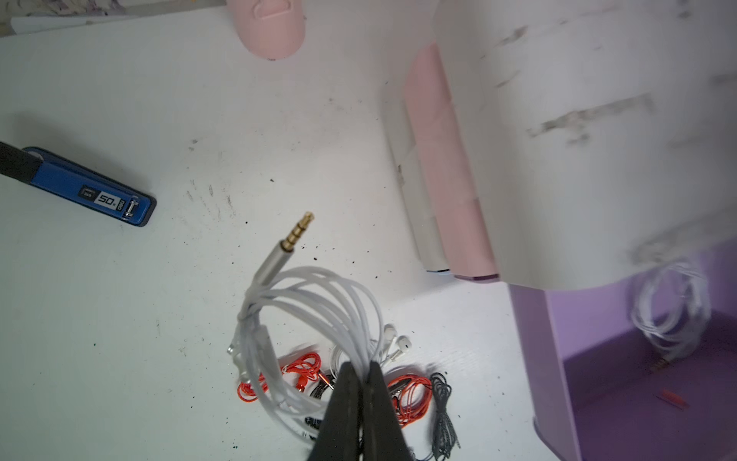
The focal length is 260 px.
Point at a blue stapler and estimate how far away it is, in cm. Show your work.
Pixel: (87, 191)
Edges: (68, 199), (81, 166)
Apparent size = √((81 − 68)² + (199 − 166)²) = 35 px
Actual size ≈ 3.9 cm
Distance from the camera = focal length × actual size / apparent size = 260 × 3.9 / 35 = 29.0 cm
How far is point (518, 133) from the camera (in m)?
0.145
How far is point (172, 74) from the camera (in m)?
0.338
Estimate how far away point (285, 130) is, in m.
0.349
